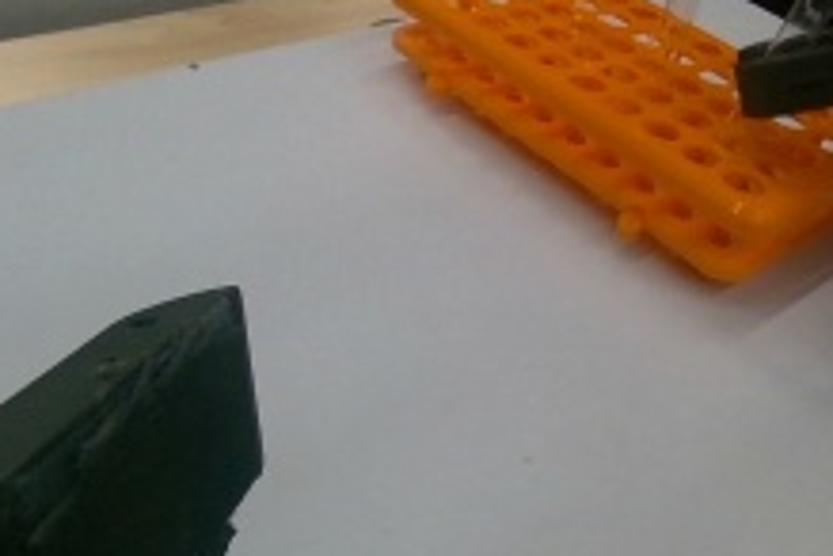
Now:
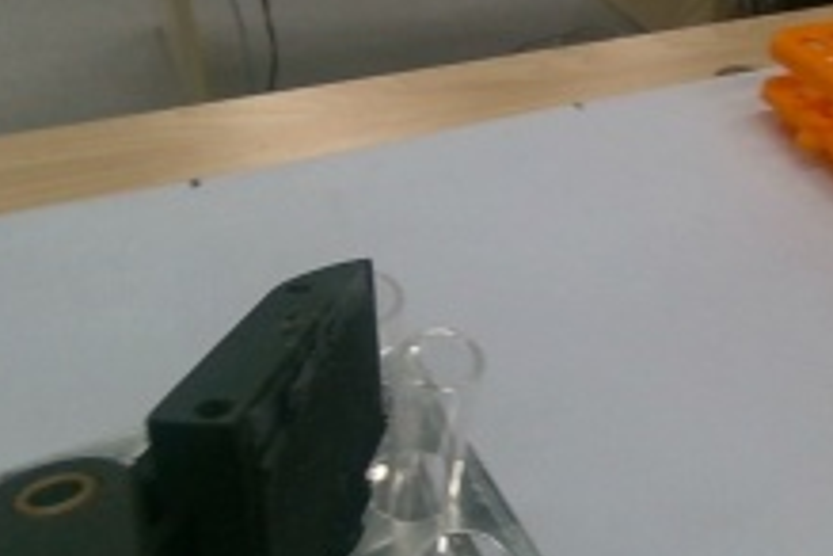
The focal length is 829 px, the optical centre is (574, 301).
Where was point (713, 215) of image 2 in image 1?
[333, 169]
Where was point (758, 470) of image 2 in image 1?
[347, 423]
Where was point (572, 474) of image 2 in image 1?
hidden
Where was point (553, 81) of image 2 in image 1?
[181, 44]
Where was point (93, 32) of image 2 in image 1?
out of view
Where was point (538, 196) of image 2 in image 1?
[132, 165]
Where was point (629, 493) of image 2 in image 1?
hidden
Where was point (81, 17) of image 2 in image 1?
out of view
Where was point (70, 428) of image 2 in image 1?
out of view
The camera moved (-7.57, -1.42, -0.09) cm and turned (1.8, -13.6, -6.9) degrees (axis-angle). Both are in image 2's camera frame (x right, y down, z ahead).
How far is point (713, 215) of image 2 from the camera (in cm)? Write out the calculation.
Match in image 1: (333, 169)
Lens distortion: small
Without the rotation = (333, 169) rotated by (-1.8, 13.6, 6.9) degrees = (552, 185)
Shift in x = 552 - 713 = -161 px
Pixels from centre = 552 - 574 = -22 px
Depth = (focal length * move right - pixels from centre * move ahead) / shift = (829 * (-7.57) - (-22) * (-0.09)) / (-161) = (-6275.53 - 1.98) / (-161) = -6277.51 / (-161) = 39.0 cm
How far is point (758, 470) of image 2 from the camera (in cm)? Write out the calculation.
Match in image 1: (347, 423)
Lens distortion: small
Without the rotation = (347, 423) rotated by (-1.8, 13.6, 6.9) degrees = (534, 429)
Shift in x = 534 - 758 = -224 px
Pixels from centre = 534 - 574 = -40 px
Depth = (focal length * move right - pixels from centre * move ahead) / shift = (829 * (-7.57) - (-40) * (-0.09)) / (-224) = (-6275.53 - 3.6) / (-224) = -6279.13 / (-224) = 28.0 cm
